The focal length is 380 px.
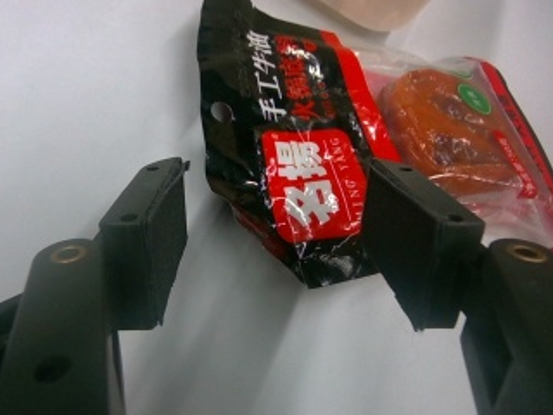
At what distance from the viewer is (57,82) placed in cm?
12.2

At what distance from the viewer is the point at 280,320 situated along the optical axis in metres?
0.114

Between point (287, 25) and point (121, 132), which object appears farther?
point (287, 25)

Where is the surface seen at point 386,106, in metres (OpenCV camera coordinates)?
(0.042, -0.039, 0.147)

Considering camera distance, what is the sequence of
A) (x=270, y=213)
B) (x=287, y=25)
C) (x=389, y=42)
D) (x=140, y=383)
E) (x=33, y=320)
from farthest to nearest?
(x=389, y=42) → (x=287, y=25) → (x=270, y=213) → (x=140, y=383) → (x=33, y=320)

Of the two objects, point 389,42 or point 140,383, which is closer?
point 140,383

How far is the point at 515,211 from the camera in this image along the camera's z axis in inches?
5.78

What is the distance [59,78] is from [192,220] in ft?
0.221

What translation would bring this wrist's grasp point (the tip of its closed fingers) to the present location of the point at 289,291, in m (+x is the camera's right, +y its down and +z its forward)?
(0.006, 0.031, 0.011)

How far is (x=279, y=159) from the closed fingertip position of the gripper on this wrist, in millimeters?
21

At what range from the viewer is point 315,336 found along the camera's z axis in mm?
116

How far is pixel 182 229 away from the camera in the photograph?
0.094 meters

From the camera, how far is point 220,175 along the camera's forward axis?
11.3 centimetres

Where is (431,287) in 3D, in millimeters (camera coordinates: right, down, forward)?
(30, 16, 75)

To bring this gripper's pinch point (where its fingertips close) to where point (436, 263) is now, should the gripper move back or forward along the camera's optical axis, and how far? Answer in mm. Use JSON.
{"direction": "back", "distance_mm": 34}

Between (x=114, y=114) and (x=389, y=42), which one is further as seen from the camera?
(x=389, y=42)

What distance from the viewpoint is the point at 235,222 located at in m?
0.123

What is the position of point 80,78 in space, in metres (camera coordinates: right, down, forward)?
(-0.068, -0.045, 0.125)

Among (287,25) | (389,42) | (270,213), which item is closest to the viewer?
(270,213)

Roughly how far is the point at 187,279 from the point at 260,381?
0.116ft

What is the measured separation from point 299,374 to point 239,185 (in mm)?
58

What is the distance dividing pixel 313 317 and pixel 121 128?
0.289 ft

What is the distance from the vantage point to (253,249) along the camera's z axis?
0.121 m

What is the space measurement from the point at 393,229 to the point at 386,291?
0.051 metres

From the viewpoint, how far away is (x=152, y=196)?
0.076 metres

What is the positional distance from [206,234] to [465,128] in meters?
0.107

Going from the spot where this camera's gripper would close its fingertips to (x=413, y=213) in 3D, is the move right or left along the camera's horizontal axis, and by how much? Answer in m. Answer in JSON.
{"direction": "right", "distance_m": 0.031}
